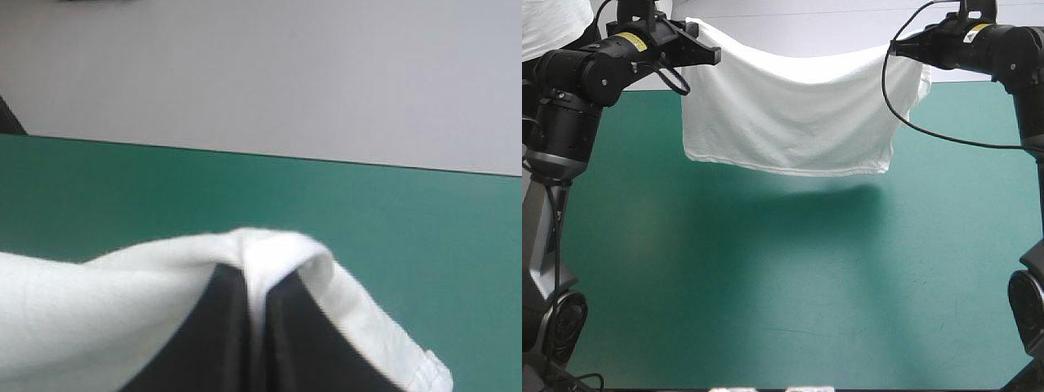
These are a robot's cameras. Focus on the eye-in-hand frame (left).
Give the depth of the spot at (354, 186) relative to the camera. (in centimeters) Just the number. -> 56.6
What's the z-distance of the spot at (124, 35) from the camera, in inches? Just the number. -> 73.7
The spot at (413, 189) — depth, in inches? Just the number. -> 21.9
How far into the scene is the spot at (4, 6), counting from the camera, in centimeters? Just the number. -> 209.0
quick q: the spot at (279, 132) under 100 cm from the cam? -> Nope.
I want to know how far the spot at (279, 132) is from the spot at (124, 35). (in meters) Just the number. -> 0.734
